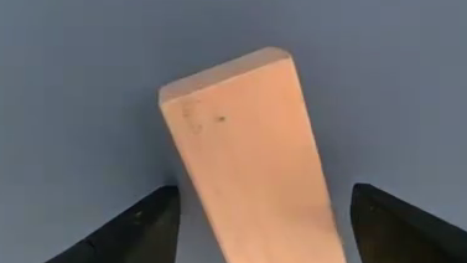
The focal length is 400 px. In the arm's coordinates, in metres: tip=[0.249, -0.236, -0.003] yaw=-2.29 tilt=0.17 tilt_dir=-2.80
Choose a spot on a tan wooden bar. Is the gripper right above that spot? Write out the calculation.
Tan wooden bar: at (252, 199)
Going straight down, the gripper lands at: (262, 204)
Offset right in the image ≈ -0.007 m
Offset up in the image ≈ 0.016 m
Image right, in the arm's axes = (cos(yaw), sin(yaw)) = (cos(-2.29), sin(-2.29)) = (-0.659, -0.752)
Image up, in the arm's axes = (-sin(yaw), cos(yaw)) = (0.752, -0.659)
Move = offset right × image right + offset up × image up = -0.007 × (-0.659, -0.752) + 0.016 × (0.752, -0.659) = (0.017, -0.005) m
New position = tip + move = (0.249, -0.236) + (0.017, -0.005) = (0.266, -0.241) m
Length of the move = √(0.017² + (-0.005)²) = 0.018 m
Lined up (within 0.02 m)? 0.018 < 0.02, so yes
